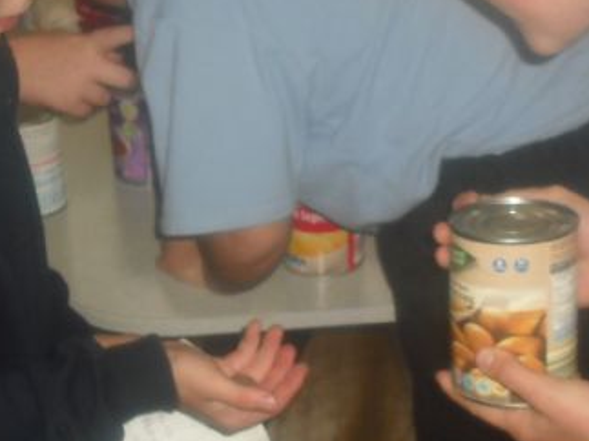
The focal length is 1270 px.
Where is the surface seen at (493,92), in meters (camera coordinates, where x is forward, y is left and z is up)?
(1.35, -0.21, 0.14)

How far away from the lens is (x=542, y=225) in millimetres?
1086

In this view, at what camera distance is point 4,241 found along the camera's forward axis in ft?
3.71

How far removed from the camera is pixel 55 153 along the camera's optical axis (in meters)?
1.51

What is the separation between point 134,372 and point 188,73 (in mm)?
311

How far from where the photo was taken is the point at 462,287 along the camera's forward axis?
1042 millimetres

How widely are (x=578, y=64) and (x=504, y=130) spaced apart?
4.3 inches

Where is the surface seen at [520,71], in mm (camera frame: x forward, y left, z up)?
(1353, -243, 159)

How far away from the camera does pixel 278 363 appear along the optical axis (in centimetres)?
124

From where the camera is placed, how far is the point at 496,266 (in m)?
1.02

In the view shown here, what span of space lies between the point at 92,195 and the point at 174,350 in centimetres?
44

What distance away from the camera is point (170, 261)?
4.76 ft

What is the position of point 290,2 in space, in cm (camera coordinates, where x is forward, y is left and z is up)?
(129, 0, 22)

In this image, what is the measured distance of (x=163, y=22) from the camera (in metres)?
1.28

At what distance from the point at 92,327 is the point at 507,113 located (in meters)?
0.52

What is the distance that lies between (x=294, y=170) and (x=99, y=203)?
13.0 inches

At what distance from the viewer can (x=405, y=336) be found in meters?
1.45

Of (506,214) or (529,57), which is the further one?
(529,57)

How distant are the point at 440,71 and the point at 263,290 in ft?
1.04
